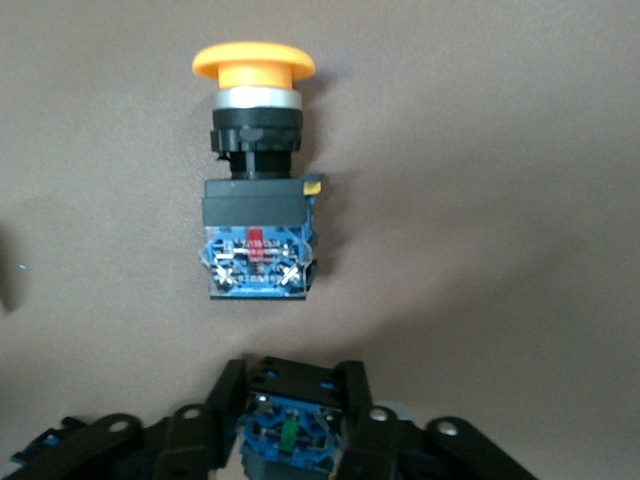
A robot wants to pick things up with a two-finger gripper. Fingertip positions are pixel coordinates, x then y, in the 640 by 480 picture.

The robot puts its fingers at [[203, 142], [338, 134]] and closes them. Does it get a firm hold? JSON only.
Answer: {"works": true}

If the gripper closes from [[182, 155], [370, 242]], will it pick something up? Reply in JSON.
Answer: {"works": true}

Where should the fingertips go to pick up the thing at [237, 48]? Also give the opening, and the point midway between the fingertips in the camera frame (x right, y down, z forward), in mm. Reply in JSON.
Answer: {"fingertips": [[197, 182], [350, 183]], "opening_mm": 57, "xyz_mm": [-18, -22, 142]}

